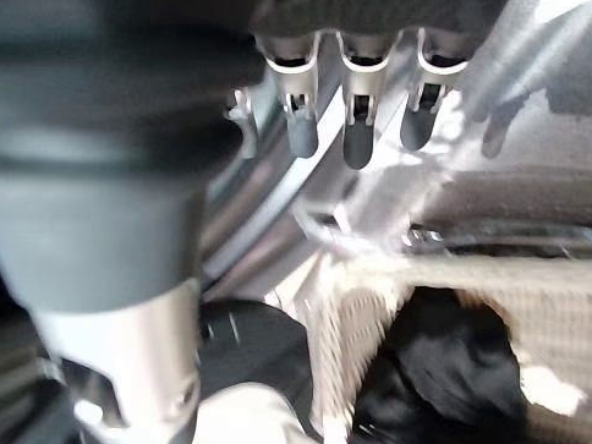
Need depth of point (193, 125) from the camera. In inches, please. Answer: 2.4in.
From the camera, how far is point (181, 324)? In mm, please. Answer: 80mm.
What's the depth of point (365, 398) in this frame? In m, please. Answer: 0.292m.
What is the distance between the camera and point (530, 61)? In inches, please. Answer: 20.0in.
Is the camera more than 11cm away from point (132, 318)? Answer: No.
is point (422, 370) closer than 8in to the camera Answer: No.
